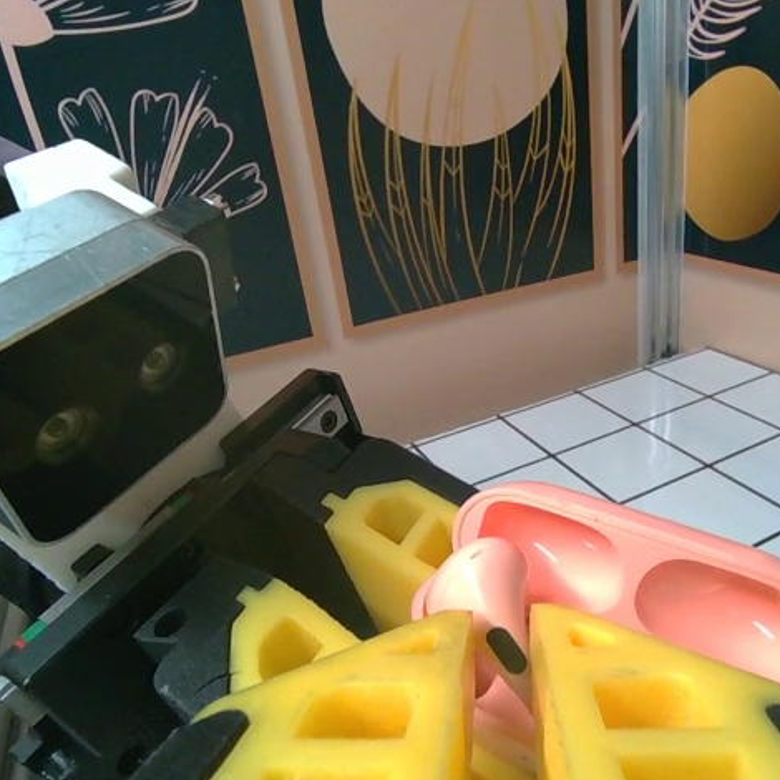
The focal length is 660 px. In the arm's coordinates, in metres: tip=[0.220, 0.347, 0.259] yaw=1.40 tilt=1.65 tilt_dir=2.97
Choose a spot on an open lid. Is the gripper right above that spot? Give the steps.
Open lid: pixel (686, 593)
Spot straight below the gripper: (500, 642)
Error right in the image: about 0.029 m
Error up in the image: about 0.008 m
Image right, in the arm's axes = (cos(yaw), sin(yaw)) = (cos(1.40), sin(1.40)) = (0.170, 0.985)
Image up, in the arm's axes = (-sin(yaw), cos(yaw)) = (-0.985, 0.170)
Move = error right * image right + error up * image up = 0.029 * (0.170, 0.985) + 0.008 * (-0.985, 0.170) = (-0.003, 0.030) m
Target = tip + move = (0.220, 0.347) + (-0.003, 0.030) = (0.217, 0.377) m
Length of the move = sqrt((-0.003)^2 + 0.030^2) = 0.030 m
Lined up (within 0.02 m)? 0.030 >= 0.02, so no
